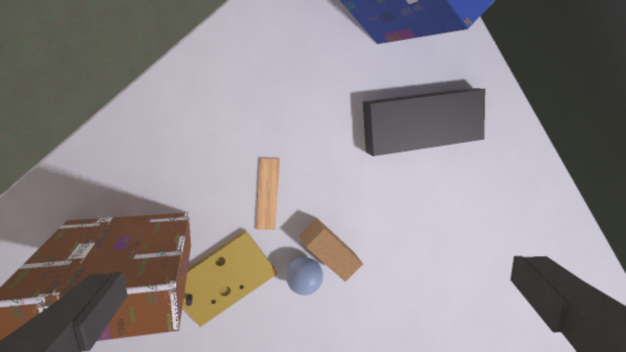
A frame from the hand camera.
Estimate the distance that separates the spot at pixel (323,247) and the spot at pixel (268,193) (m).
around 0.086 meters
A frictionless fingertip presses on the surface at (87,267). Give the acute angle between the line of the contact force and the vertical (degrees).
around 90°
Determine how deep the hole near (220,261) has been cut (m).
around 0.008 meters
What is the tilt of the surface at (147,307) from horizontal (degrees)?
around 0°
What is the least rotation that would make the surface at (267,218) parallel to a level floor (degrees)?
around 0°
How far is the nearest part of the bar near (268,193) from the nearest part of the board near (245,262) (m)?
around 0.010 meters
